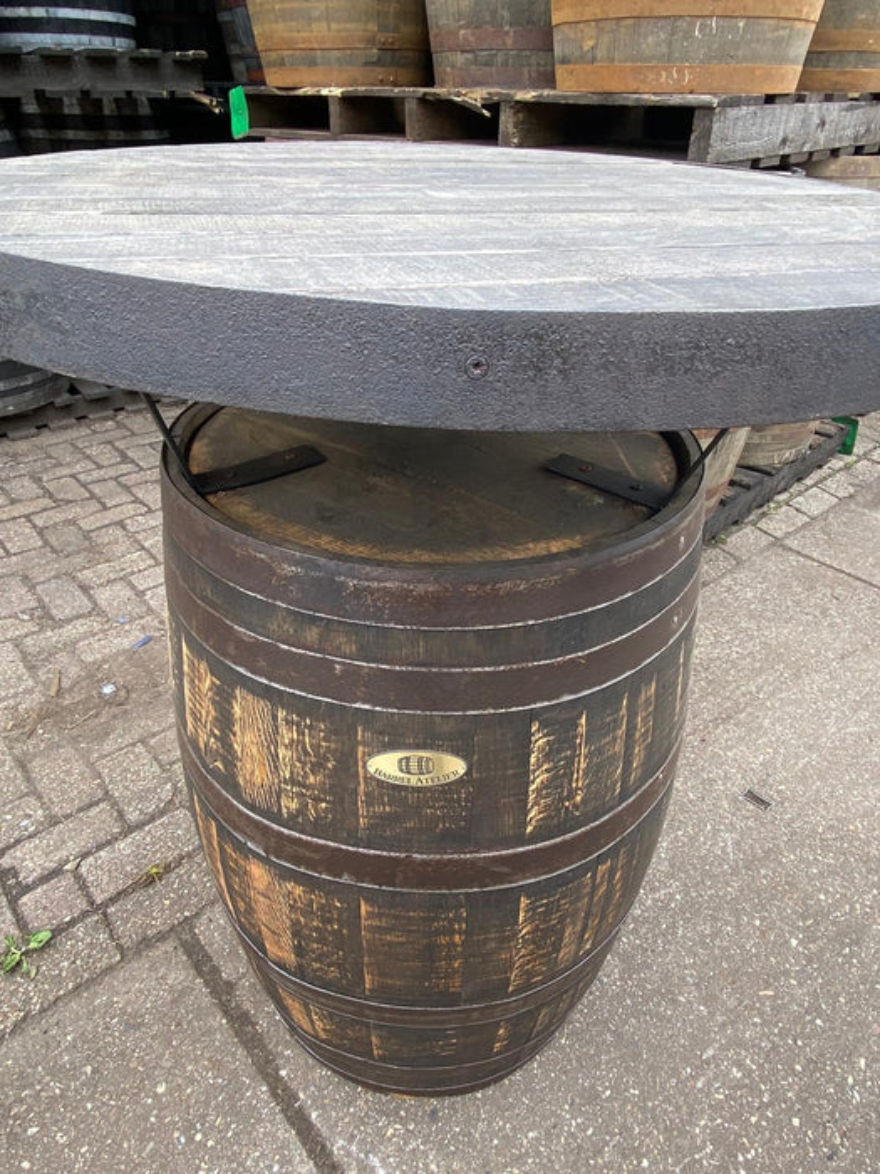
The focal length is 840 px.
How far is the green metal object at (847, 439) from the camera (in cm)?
438.7
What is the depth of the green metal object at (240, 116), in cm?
305.5
